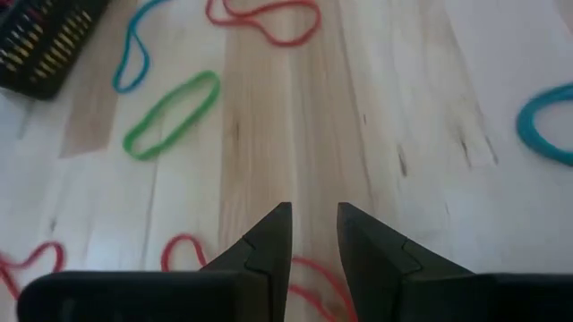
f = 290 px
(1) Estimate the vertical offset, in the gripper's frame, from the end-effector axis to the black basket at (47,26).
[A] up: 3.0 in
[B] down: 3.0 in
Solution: [A]
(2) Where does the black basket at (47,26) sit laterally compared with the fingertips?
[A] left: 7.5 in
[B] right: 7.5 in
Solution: [A]
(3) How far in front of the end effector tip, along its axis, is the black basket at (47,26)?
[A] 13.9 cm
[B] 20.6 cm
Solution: [A]
